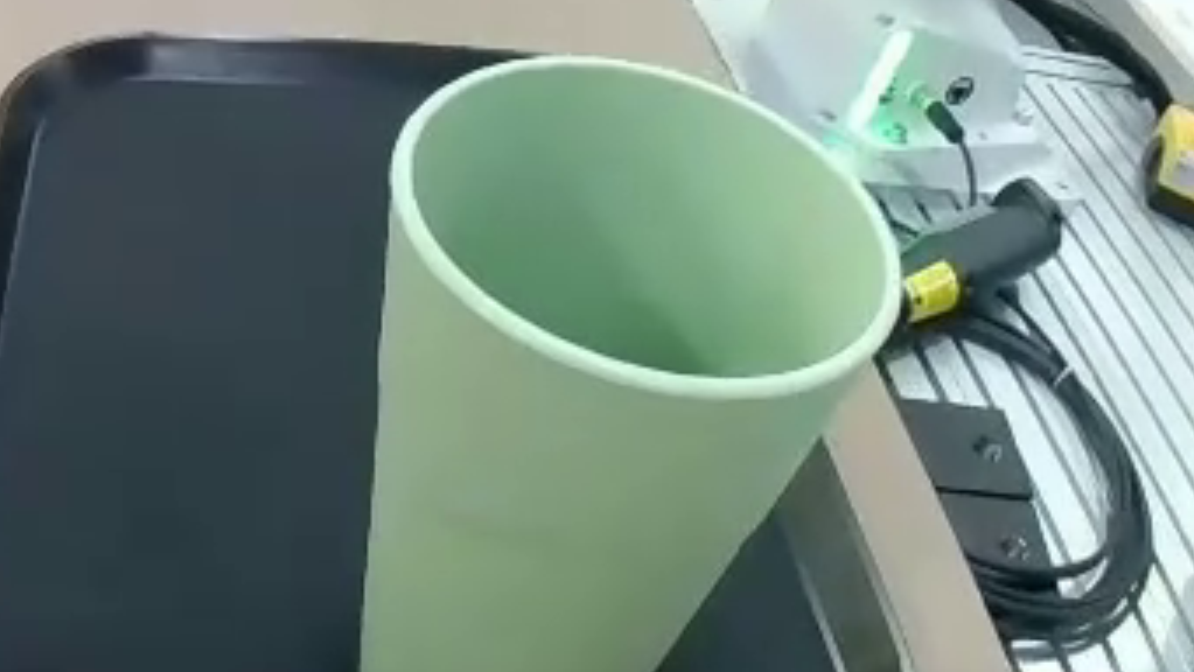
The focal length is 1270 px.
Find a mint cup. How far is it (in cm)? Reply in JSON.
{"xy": [600, 425], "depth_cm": 19.0}
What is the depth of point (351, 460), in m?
0.374
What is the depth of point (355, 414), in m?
0.388
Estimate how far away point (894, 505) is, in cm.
39.4
